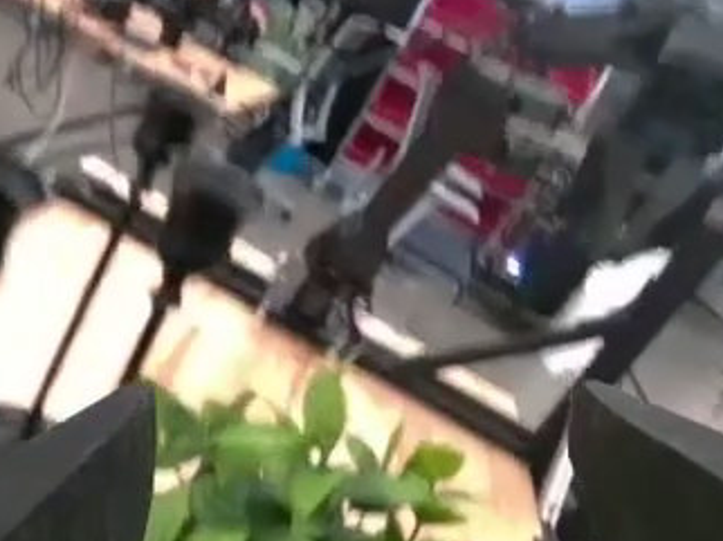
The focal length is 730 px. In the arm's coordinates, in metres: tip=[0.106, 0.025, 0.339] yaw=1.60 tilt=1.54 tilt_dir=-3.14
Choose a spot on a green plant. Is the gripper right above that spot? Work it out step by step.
Green plant: pixel (281, 521)
Going straight down, the gripper lands: below the picture
Offset right in the picture ~ 0.029 m
Offset up in the picture ~ 0.085 m
Picture right, in the arm's axes = (cos(yaw), sin(yaw)) = (cos(1.60), sin(1.60)) = (-0.029, 1.000)
Picture up, in the arm's axes = (-sin(yaw), cos(yaw)) = (-1.000, -0.029)
Move = offset right * picture right + offset up * picture up = 0.029 * (-0.029, 1.000) + 0.085 * (-1.000, -0.029) = (-0.086, 0.027) m
Target = tip + move = (0.106, 0.025) + (-0.086, 0.027) = (0.020, 0.052) m
Distance to move = sqrt((-0.086)**2 + 0.027**2) = 0.090 m
Lined up (within 0.02 m)? 0.090 >= 0.02, so no
